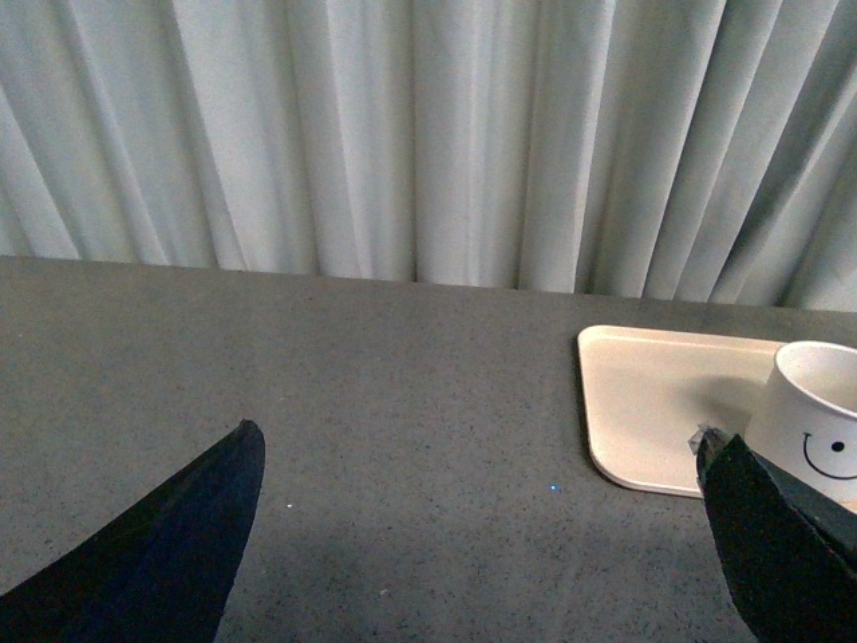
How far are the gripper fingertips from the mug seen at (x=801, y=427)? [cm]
37.4

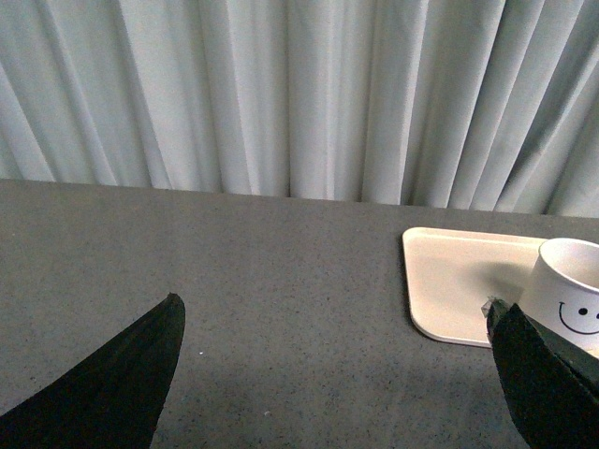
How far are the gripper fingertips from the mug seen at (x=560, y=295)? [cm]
36.9

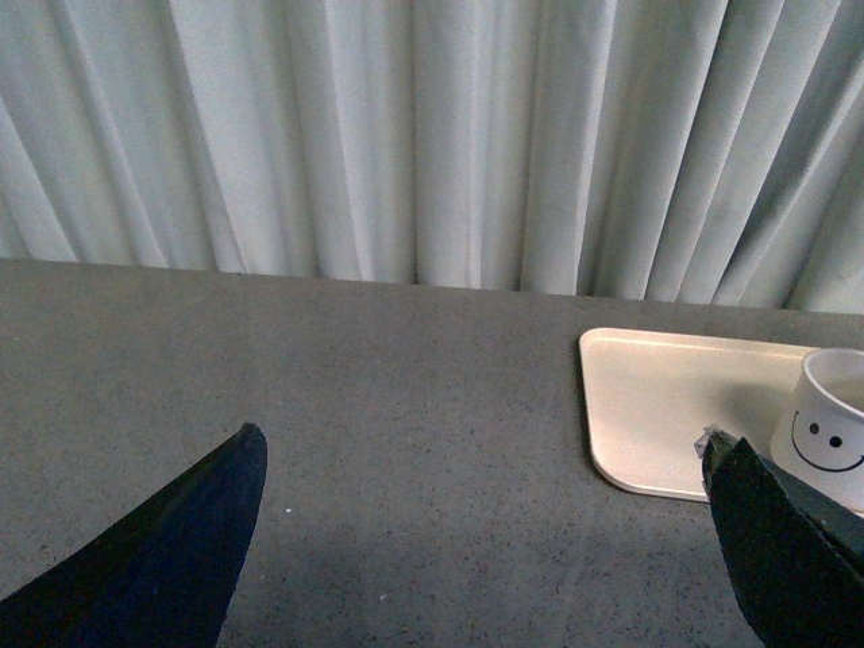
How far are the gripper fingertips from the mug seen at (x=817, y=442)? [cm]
37.7

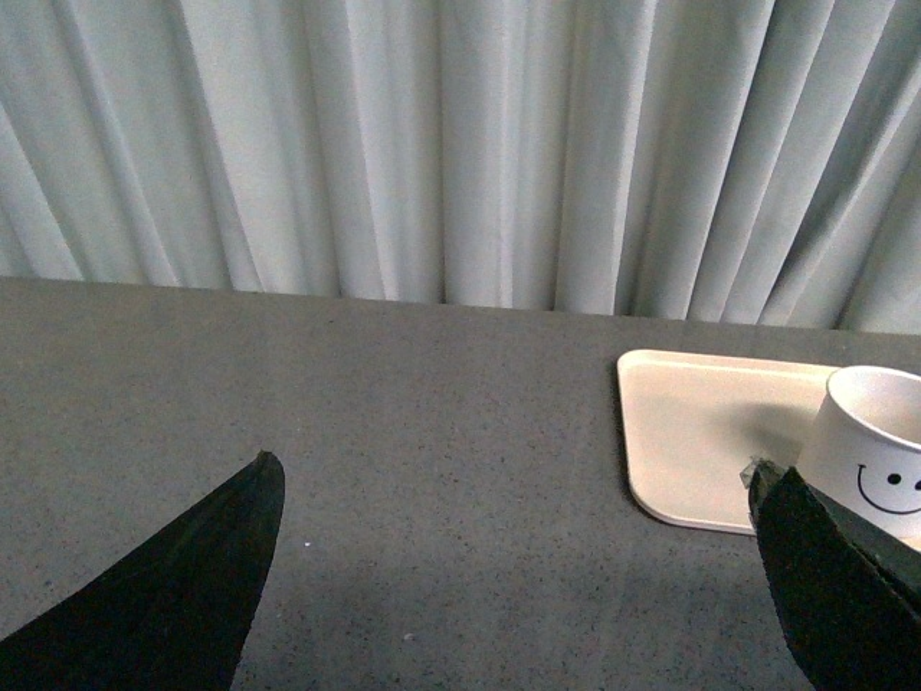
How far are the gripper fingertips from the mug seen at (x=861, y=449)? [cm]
36.5

